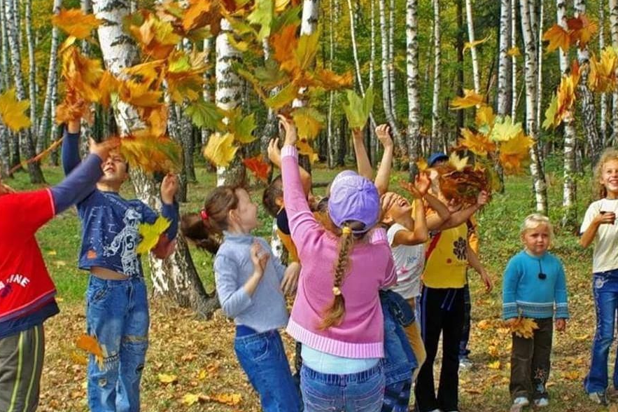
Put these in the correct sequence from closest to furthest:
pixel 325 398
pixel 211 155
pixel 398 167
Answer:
1. pixel 325 398
2. pixel 211 155
3. pixel 398 167

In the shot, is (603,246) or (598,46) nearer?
(603,246)

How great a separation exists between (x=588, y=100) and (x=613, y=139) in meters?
2.14

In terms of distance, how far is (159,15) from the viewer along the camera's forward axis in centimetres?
360

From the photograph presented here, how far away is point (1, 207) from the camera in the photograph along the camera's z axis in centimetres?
315

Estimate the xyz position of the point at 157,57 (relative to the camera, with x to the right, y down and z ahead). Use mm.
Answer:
(-742, -724, 3542)

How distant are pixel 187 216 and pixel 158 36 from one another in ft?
3.10

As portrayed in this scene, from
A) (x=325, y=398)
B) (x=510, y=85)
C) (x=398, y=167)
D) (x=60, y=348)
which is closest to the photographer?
(x=325, y=398)

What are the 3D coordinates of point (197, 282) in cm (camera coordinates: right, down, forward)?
(-105, 72, 683)

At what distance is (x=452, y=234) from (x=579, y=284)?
463 centimetres

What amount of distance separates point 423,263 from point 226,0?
6.22ft

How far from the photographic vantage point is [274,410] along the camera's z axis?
3335 millimetres

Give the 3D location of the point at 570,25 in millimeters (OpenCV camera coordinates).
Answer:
(1997, -1379, 5474)

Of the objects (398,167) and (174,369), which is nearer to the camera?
(174,369)

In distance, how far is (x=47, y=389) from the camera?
203 inches

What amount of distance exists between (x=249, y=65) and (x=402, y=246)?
313 cm

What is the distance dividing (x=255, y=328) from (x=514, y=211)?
11.0 m

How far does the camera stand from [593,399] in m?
4.74

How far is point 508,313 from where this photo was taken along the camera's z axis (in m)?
4.63

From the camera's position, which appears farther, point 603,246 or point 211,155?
point 603,246

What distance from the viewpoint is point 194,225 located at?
147 inches

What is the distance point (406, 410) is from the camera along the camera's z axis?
409 cm

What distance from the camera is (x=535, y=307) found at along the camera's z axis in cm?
463
